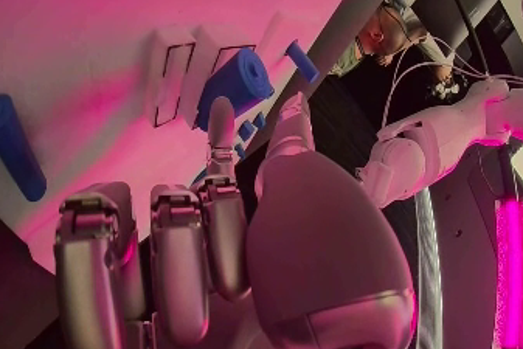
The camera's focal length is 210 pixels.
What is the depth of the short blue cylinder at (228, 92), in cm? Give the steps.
Real size ≈ 2.8 cm
Opposite edges: (213, 75), (245, 110)
Apparent size = √((245 − 213)² + (110 − 75)²) = 47 px
Distance from the camera = focal length × real size / apparent size = 210 × 2.8 / 47 = 12.5 cm
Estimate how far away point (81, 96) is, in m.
0.08
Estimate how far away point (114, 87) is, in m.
0.10
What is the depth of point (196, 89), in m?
0.13
